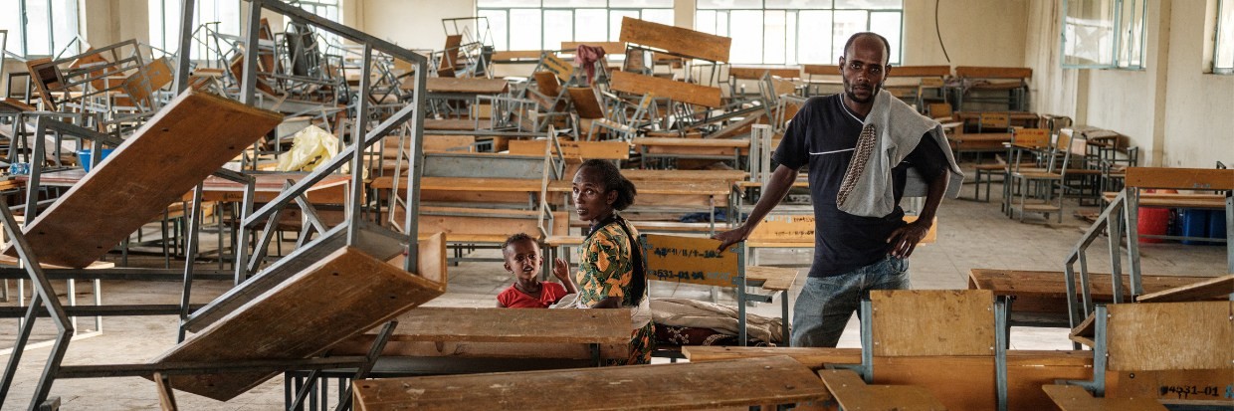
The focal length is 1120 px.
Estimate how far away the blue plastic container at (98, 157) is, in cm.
616.8
